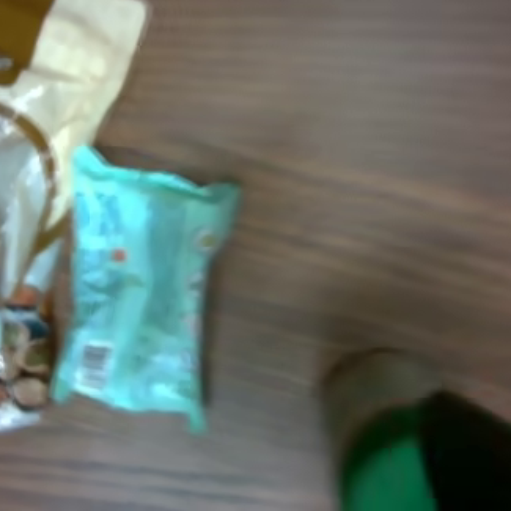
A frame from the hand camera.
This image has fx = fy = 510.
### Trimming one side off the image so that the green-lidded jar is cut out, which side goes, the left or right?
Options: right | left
right

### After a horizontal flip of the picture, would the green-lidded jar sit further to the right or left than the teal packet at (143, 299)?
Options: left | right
left

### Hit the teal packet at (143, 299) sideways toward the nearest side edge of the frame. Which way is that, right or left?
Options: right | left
left

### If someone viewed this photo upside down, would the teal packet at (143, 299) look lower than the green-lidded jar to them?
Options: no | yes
yes

